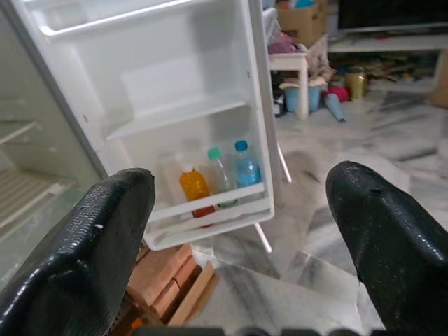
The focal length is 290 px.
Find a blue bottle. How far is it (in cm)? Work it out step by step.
Pixel: (246, 167)
Opposite edges: (236, 164), (256, 161)
Size in the image = √((256 − 236)² + (164 − 161)²) = 20 px
Actual size ≈ 4.9 cm
Depth = focal length × actual size / size in the image = 290 × 4.9 / 20 = 71.0 cm
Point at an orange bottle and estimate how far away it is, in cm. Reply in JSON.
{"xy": [192, 181], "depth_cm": 70.4}
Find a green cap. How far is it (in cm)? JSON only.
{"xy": [213, 153], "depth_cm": 67.0}
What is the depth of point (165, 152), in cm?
69.6
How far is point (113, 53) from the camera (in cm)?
54.2
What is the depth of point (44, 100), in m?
0.601
